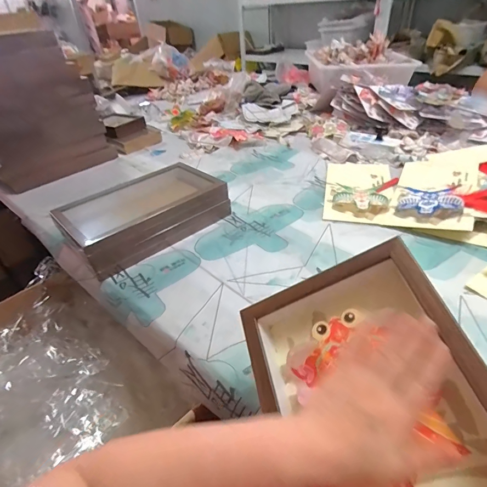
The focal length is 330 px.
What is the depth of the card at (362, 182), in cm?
87.4
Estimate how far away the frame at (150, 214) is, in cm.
77.5
